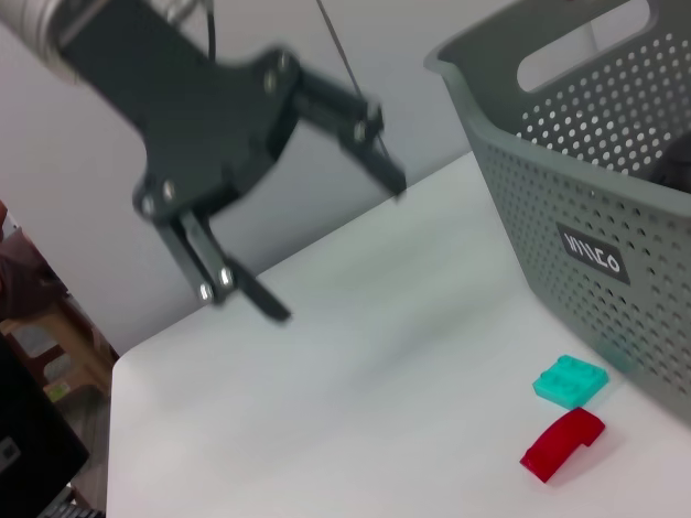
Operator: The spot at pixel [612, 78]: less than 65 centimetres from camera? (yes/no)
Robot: Yes
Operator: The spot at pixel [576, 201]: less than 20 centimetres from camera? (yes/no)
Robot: No
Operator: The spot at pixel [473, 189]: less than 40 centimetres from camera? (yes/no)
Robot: No
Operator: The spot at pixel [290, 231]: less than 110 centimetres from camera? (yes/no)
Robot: Yes
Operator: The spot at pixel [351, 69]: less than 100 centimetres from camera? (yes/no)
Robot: Yes
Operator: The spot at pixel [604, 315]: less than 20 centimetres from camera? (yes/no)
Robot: No
